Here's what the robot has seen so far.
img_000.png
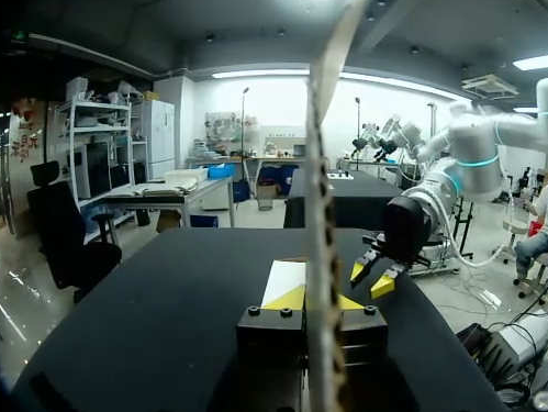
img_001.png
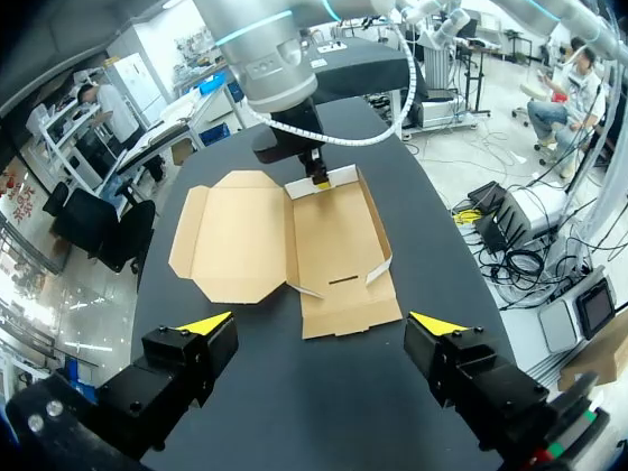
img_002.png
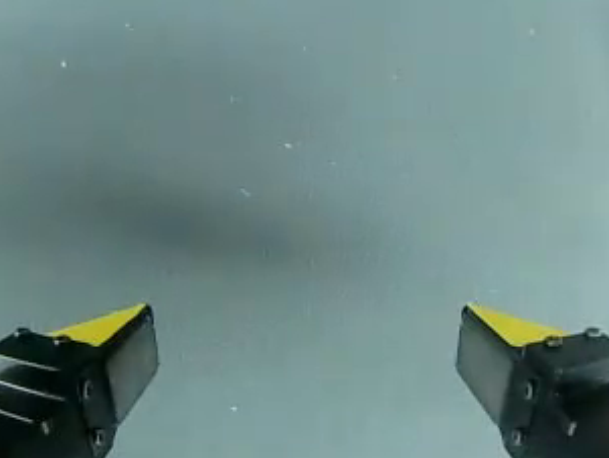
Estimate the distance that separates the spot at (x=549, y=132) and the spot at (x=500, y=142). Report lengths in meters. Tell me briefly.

About 0.03 m.

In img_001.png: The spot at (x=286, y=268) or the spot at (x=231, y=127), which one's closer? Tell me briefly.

The spot at (x=286, y=268) is nearer the lens.

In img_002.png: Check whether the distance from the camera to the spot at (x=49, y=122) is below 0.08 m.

no

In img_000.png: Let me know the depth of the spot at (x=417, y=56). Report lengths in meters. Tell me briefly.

About 3.40 m.

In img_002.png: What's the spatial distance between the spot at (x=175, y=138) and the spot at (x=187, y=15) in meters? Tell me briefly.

Around 0.06 m, point to point.

